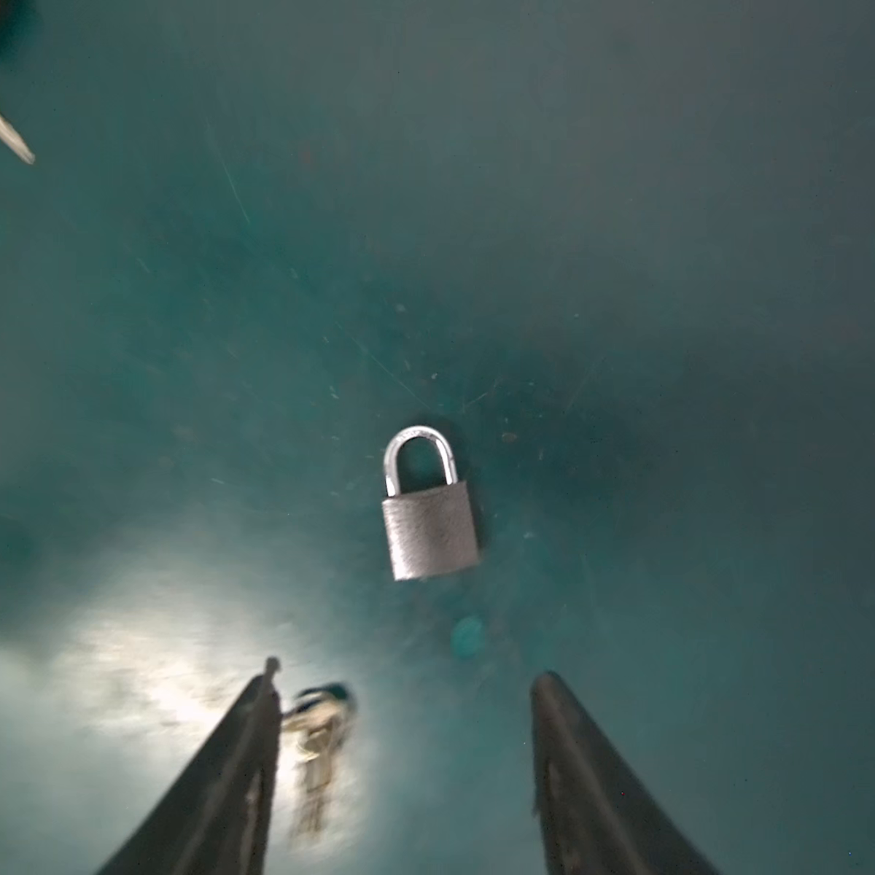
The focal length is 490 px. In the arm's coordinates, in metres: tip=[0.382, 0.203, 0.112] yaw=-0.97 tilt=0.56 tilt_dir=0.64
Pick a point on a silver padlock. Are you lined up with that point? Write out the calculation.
Silver padlock: pixel (431, 533)
Where the gripper would land: (407, 585)
Error right in the image ≈ 0.009 m
Error up in the image ≈ 0.020 m
Image right, in the arm's axes = (cos(yaw), sin(yaw)) = (cos(-0.97), sin(-0.97)) = (0.565, -0.825)
Image up, in the arm's axes = (-sin(yaw), cos(yaw)) = (0.825, 0.565)
Move = error right × image right + error up × image up = 0.009 × (0.565, -0.825) + 0.020 × (0.825, 0.565) = (0.022, 0.004) m
Target = tip + move = (0.382, 0.203) + (0.022, 0.004) = (0.404, 0.207) m
Length of the move = √(0.022² + 0.004²) = 0.022 m
Lined up (within 0.02 m)? 0.022 ≥ 0.02, so no
